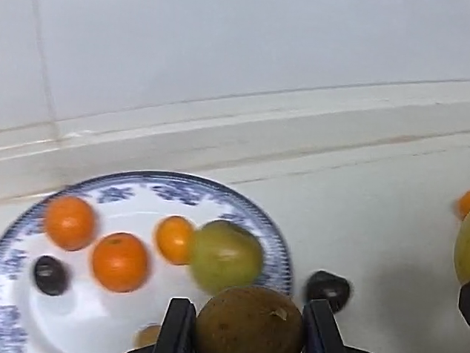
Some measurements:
> Roughly how far is the orange citrus fruit located at 119,260 from the blue-and-white patterned plate located at 66,343 in the actual scene?
Around 0.065 m.
> Edge to edge, how wide is the orange citrus fruit located at 119,260?
Maybe 0.039 m.
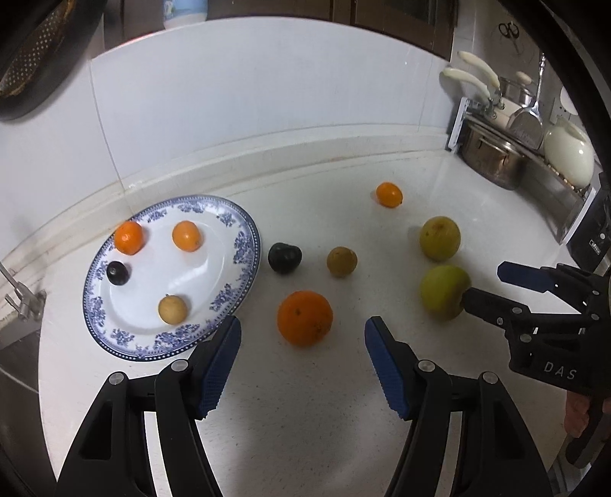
> Roughly how far is the big orange located at 304,314 from the blue-patterned white plate located at 213,278 in the actual scene?
Around 0.103 m.
> Edge to edge, how wide is the dark fruit located at 283,257?
Maybe 0.030 m.
